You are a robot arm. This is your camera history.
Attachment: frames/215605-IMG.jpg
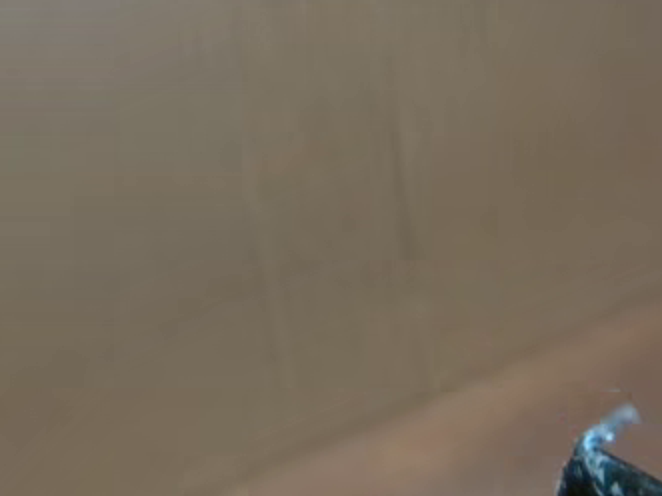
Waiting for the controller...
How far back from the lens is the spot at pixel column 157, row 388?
I'd estimate 52.8 cm.
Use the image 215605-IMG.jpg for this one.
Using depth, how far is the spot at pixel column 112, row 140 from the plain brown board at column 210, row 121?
Straight line: 7.5 cm.
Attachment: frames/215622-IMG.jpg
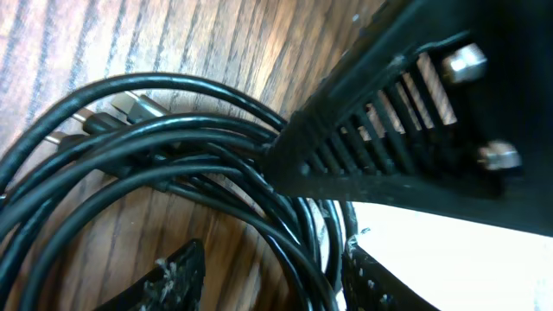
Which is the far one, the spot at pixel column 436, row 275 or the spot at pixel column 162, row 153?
That's the spot at pixel column 436, row 275.
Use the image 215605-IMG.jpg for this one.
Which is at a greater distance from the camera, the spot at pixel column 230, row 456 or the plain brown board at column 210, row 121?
The spot at pixel column 230, row 456 is further.
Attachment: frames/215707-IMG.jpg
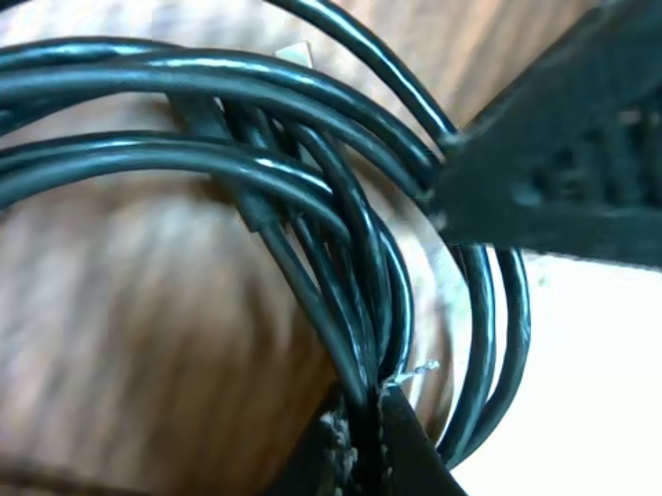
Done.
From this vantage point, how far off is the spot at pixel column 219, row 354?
The spot at pixel column 219, row 354 sits about 10.1 cm away.
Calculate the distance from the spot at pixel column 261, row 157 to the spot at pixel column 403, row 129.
Straight line: 2.8 cm.
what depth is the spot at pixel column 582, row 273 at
I'd estimate 11.6 cm.
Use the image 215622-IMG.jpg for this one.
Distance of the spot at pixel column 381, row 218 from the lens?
Roughly 12.9 cm from the viewpoint.
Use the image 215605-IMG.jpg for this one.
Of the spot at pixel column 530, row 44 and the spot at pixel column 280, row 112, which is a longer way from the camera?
The spot at pixel column 530, row 44 is the farther one.
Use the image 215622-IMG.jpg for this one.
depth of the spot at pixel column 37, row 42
I'd say 9.5 cm.
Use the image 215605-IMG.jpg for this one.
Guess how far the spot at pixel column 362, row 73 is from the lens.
That's 52.8 cm.
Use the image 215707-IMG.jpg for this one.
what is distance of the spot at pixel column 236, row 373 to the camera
The depth is 10.1 cm.
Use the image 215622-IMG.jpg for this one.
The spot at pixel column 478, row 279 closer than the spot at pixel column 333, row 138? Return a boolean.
false
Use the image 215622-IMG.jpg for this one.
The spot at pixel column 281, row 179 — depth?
About 9.2 cm.
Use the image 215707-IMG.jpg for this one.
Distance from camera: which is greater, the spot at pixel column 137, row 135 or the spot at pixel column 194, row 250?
The spot at pixel column 194, row 250 is the farther one.
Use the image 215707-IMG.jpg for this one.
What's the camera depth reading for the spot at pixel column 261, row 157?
It's 8.4 cm away.
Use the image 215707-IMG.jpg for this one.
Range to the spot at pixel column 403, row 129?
The camera is 8.6 cm from the spot at pixel column 403, row 129.
